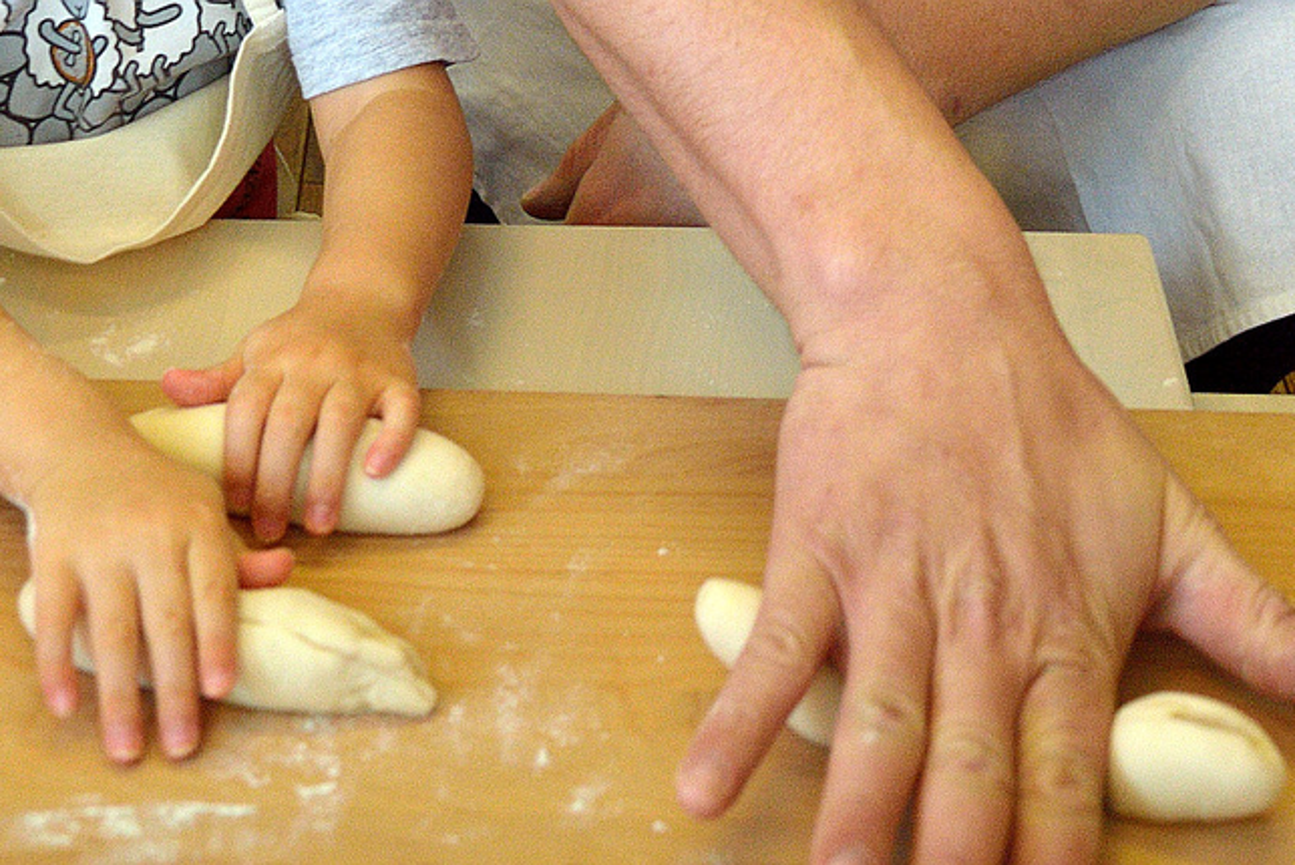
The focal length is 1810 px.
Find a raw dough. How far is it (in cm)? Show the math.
Location: (1143, 733)
Opposite edges: (700, 628), (1283, 785)
Size in the image = sqrt((1283 - 700)^2 + (785 - 628)^2) = 604 px
True size ≈ 16.5 cm
Distance from the camera = focal length * true size / size in the image = 1810 * 16.5 / 604 = 49.4 cm
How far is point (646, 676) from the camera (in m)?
0.53
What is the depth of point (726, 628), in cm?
52.2
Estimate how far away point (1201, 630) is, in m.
0.53
